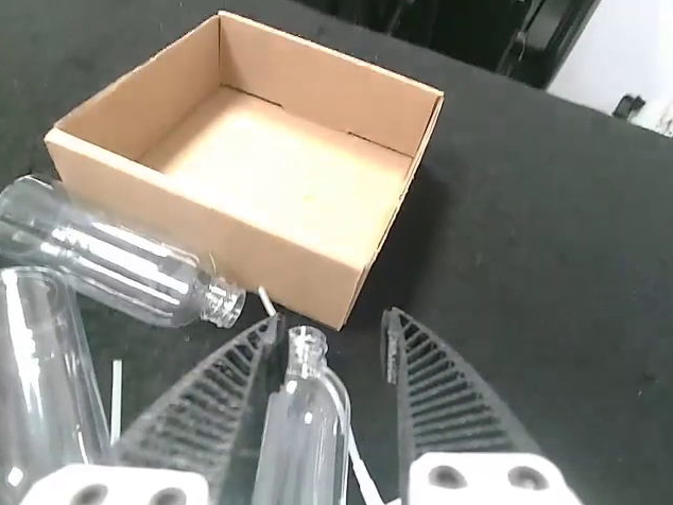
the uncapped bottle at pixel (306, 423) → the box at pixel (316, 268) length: 5.8 cm
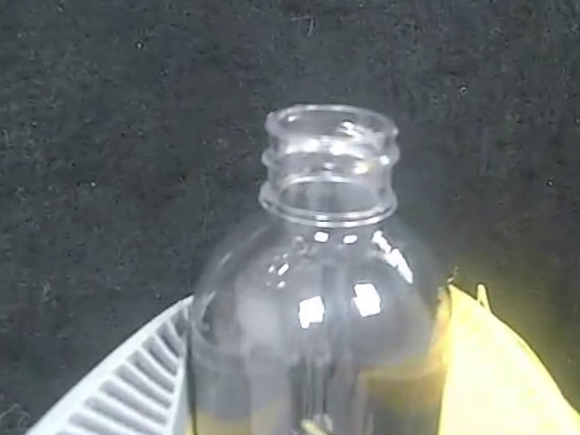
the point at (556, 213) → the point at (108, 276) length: 14.9 cm
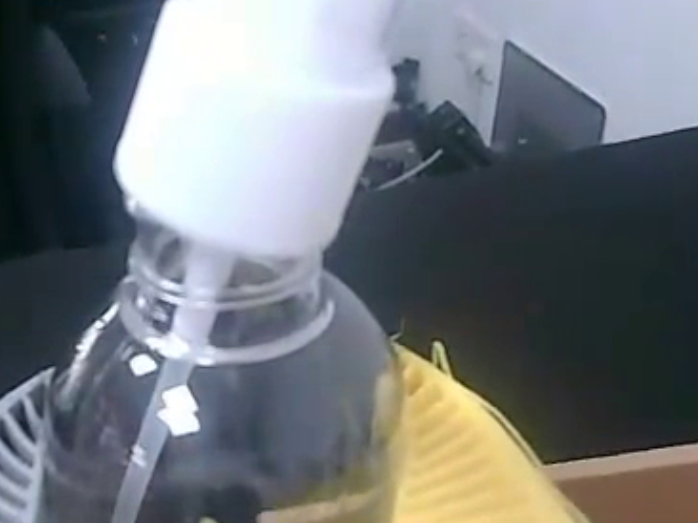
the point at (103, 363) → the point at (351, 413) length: 2.8 cm
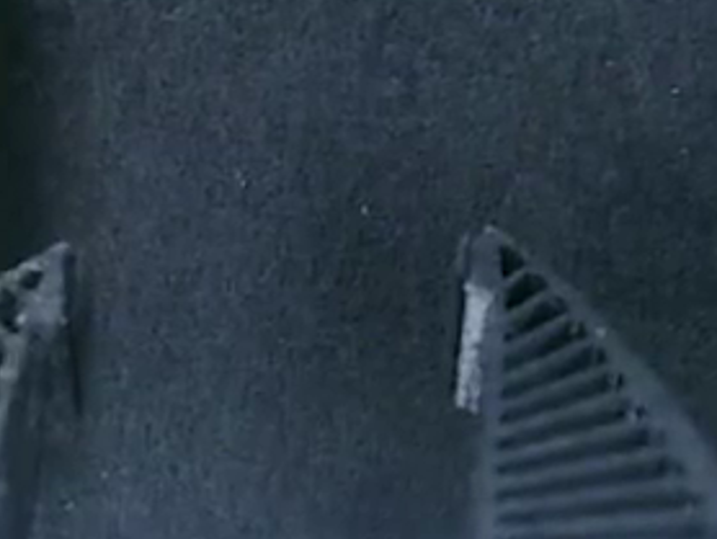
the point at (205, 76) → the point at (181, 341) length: 4.1 cm
